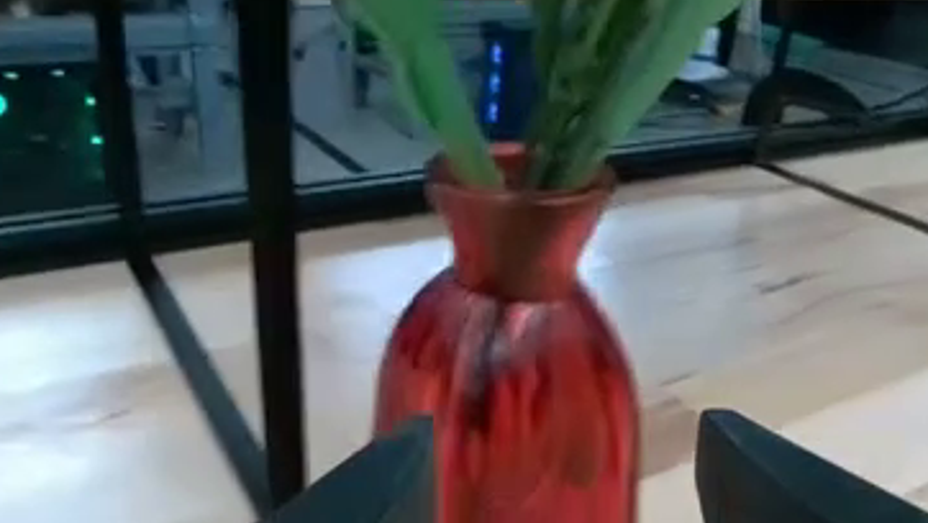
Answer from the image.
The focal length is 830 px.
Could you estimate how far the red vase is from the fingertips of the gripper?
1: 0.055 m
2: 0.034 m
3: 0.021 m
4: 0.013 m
1
